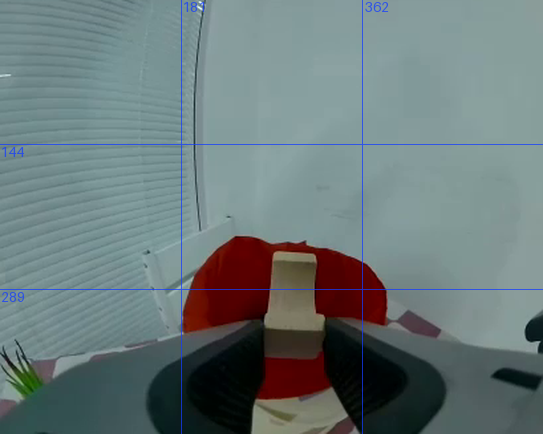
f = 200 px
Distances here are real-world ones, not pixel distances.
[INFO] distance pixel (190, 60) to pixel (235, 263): 0.64 m
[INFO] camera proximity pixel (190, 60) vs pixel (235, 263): pixel (235, 263)
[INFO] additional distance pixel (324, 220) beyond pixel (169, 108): 0.24 m
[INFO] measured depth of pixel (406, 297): 0.65 m
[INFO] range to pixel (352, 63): 0.56 m
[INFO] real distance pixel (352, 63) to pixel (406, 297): 0.90 m
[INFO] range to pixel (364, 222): 0.67 m
